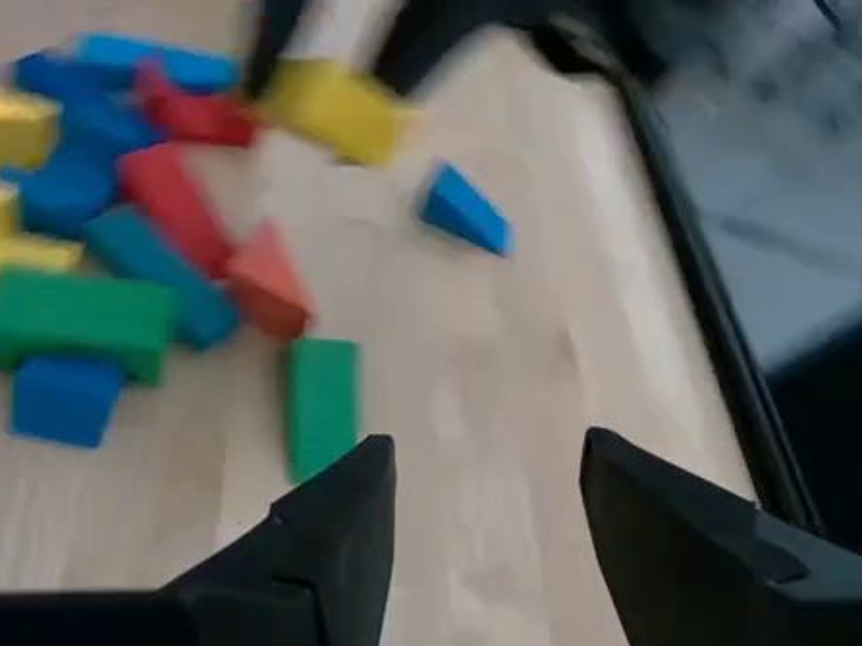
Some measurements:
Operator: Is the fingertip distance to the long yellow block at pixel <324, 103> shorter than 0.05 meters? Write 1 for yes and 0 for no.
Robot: 0
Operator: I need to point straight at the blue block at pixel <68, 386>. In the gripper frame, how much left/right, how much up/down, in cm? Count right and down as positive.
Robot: -13.6, 3.1
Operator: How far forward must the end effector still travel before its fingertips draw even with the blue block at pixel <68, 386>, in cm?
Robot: 9.9
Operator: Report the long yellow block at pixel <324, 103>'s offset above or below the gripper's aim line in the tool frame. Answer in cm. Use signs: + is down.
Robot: -5.9
